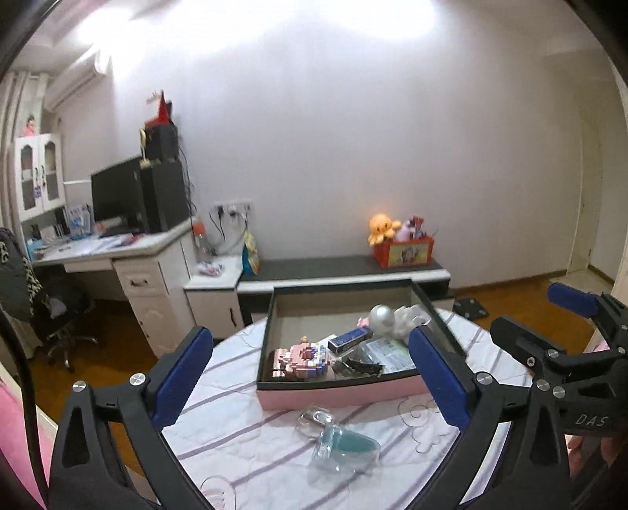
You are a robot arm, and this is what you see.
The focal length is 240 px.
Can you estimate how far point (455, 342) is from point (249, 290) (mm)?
~1001 millimeters
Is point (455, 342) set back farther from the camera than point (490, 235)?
no
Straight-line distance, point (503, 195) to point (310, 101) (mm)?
~1517 millimeters
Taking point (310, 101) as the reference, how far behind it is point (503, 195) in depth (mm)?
~196 millimeters
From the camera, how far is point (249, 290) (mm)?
~1147 millimeters
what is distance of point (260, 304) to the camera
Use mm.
~1175 millimeters
